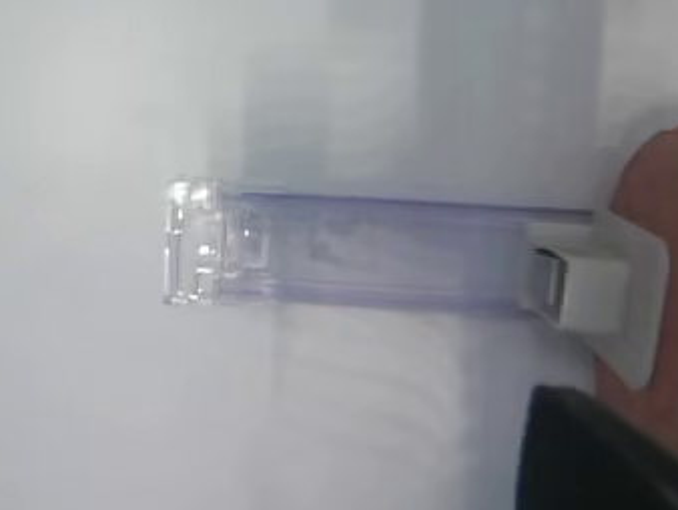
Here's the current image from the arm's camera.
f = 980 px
Depth of the surface at x=370, y=65 from the viewer? Spell it out. two hundred ninety-one millimetres
Depth estimate for the surface at x=301, y=115, please. Spell it out. two hundred ninety-three millimetres
distance camera the surface at x=225, y=424
Spell it out. three hundred fifteen millimetres
how far apart the surface at x=23, y=286 and the surface at x=370, y=65
Spell it out. one hundred twenty-seven millimetres
If I'm looking through this camera, how far away is the surface at x=578, y=173? Spell it out. three hundred two millimetres
camera to the surface at x=488, y=498 distance pls
Spell it out. three hundred twenty-six millimetres
Depth estimate for the surface at x=350, y=426, please. Spell it out. three hundred eighteen millimetres
Between the surface at x=578, y=173 and the surface at x=350, y=426, what's the distance? Spell it out. one hundred five millimetres
